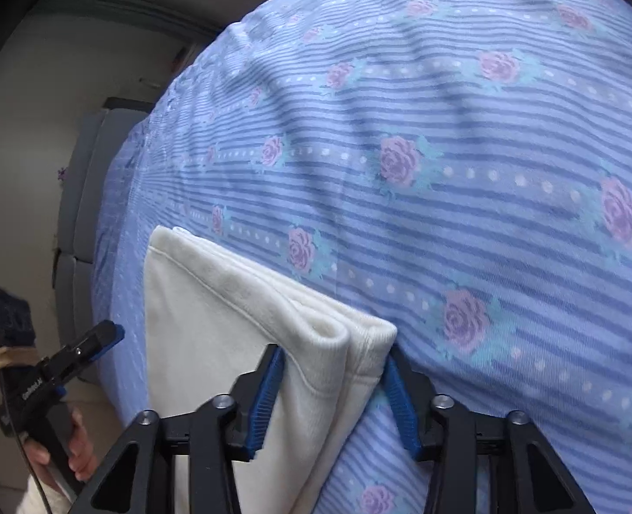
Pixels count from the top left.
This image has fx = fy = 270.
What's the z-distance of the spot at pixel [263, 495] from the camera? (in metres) 0.114
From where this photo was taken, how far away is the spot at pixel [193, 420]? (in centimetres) 6.7
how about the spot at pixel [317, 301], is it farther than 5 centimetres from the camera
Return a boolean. True
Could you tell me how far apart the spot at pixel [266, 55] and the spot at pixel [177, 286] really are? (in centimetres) 21.1
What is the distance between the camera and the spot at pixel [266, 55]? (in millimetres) 191
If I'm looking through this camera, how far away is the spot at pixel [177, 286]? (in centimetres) 18.0
